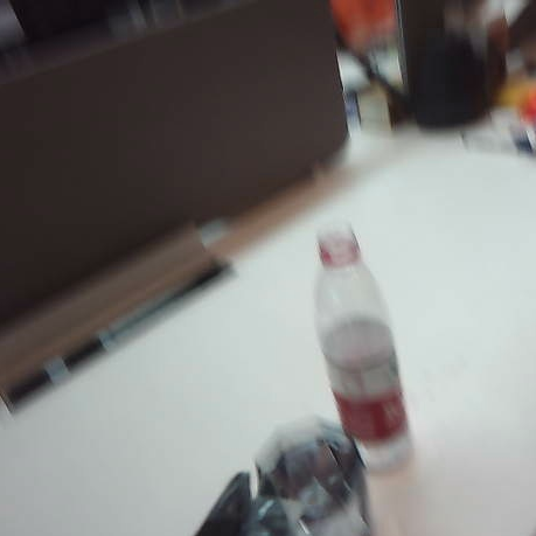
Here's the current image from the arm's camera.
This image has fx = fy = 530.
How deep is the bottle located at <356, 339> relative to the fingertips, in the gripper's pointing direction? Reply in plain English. About 285mm.
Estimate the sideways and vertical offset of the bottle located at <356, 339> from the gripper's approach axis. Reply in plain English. It's 48mm to the right and 167mm down in the gripper's frame.
